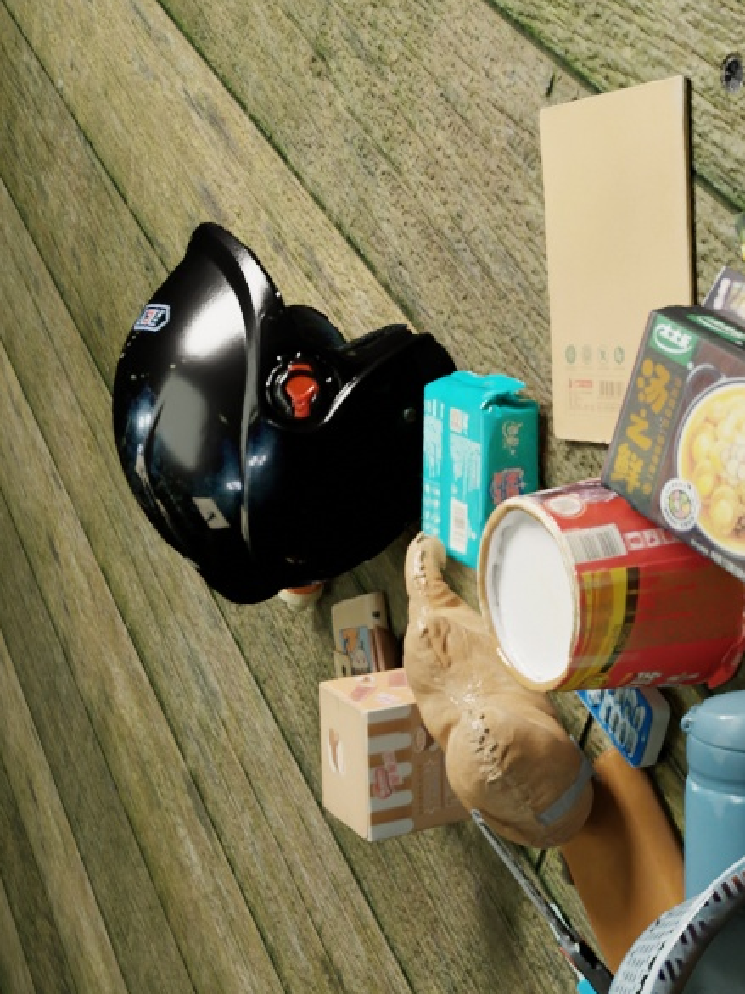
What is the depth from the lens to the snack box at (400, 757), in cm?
107.7
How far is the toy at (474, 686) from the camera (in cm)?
98.2
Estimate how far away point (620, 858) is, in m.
0.934
